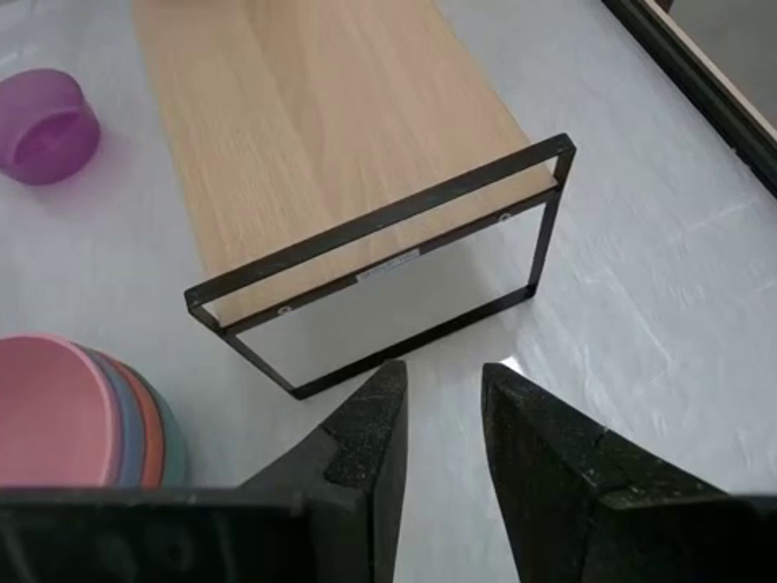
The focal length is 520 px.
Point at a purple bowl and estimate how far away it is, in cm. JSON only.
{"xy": [29, 123], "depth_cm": 53.4}
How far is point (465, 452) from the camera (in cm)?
37.6
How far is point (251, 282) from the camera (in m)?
0.255
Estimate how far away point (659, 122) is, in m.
0.478
